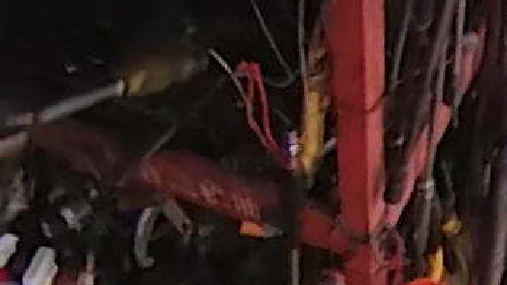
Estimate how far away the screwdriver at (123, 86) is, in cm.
72.8
